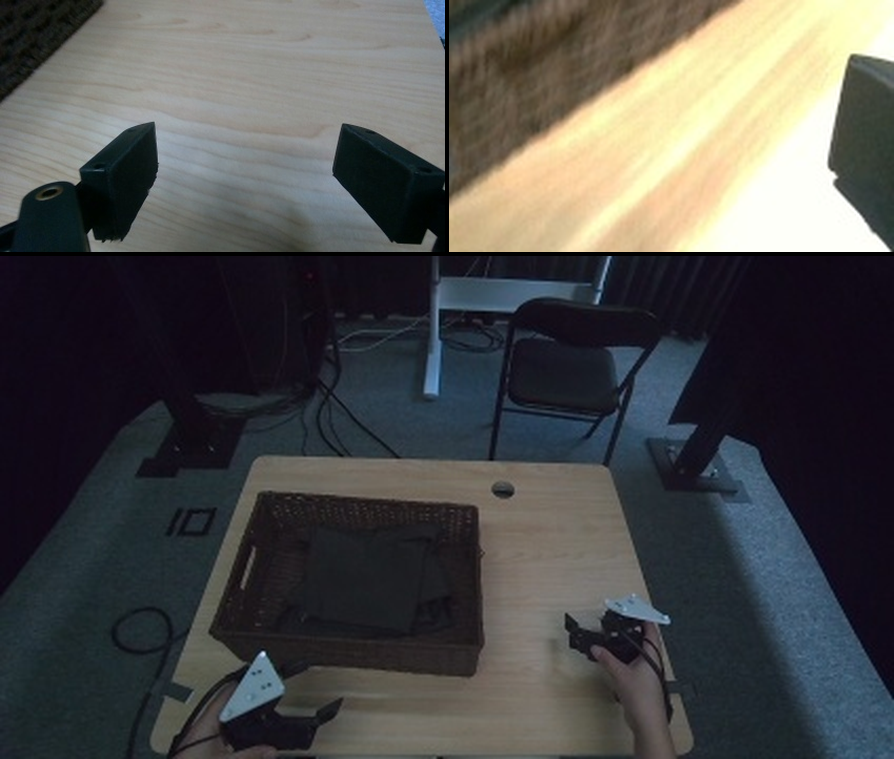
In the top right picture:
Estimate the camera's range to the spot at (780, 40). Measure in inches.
10.1 in.
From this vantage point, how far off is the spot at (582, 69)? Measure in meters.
0.195 m.
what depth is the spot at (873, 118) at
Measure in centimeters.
9.6 cm.
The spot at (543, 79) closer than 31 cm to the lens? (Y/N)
Y.
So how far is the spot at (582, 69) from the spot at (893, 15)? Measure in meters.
0.170 m.
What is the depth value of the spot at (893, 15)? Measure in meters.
0.280 m.
